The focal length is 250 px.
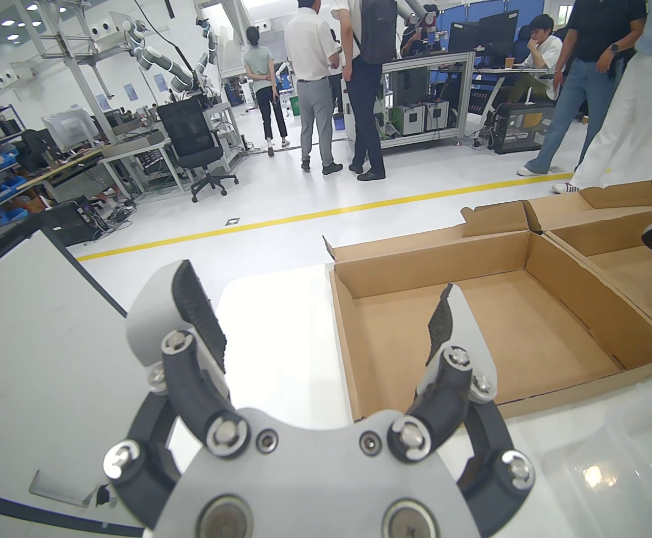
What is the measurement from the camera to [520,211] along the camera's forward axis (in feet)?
1.25

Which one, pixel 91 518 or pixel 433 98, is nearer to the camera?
pixel 91 518

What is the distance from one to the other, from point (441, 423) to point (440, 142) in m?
3.65

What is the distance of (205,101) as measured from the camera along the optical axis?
10.327 ft

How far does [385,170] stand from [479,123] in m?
1.62

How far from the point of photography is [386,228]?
1.82 meters

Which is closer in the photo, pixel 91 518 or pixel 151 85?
pixel 91 518

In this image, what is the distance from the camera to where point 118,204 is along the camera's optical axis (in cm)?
321.9

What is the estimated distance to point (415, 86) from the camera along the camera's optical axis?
9.424ft

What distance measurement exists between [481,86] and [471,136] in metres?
0.55

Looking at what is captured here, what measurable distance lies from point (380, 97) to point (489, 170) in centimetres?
140.6

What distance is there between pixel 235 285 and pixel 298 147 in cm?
392.9

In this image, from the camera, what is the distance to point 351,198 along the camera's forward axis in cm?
226.1

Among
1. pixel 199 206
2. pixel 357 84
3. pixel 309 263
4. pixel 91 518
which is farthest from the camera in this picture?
pixel 199 206

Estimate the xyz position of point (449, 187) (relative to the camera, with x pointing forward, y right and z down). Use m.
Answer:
(2.108, 1.163, -0.761)

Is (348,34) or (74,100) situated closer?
(348,34)

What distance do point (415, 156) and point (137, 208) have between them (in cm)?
352.2

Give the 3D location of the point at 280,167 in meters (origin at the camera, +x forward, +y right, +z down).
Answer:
(3.268, -0.503, -1.429)

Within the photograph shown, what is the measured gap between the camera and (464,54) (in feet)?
7.22

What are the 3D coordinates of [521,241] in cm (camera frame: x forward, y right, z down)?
(36.5, 31.7, -5.0)

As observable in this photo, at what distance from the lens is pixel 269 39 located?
17.510ft

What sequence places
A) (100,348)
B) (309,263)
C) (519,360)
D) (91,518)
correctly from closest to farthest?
(519,360)
(91,518)
(100,348)
(309,263)

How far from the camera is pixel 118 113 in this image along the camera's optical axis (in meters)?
3.39
